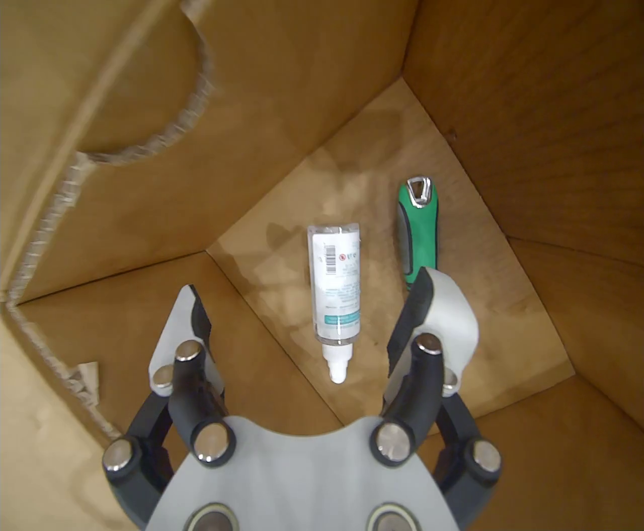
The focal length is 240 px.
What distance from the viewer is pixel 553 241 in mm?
139

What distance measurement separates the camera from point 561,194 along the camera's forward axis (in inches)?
4.35

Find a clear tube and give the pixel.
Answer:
(335, 281)

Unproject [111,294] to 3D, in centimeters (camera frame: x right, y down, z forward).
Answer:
(-13.4, 2.0, 15.4)

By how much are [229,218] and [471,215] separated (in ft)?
0.68

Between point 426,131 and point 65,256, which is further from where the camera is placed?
point 426,131

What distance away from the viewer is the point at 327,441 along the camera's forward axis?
0.06 m

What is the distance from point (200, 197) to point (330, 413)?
0.25 meters

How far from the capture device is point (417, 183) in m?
0.18

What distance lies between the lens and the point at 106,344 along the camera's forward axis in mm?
137

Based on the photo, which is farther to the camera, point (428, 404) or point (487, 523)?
point (487, 523)

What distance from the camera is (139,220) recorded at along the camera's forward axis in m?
0.13

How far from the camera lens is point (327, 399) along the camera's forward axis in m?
0.27

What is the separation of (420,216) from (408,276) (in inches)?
1.97

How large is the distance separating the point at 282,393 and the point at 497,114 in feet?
0.85

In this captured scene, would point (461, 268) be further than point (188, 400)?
Yes

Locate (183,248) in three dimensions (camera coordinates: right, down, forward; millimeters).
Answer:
(-115, -13, 208)

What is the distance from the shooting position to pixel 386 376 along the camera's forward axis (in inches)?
9.79
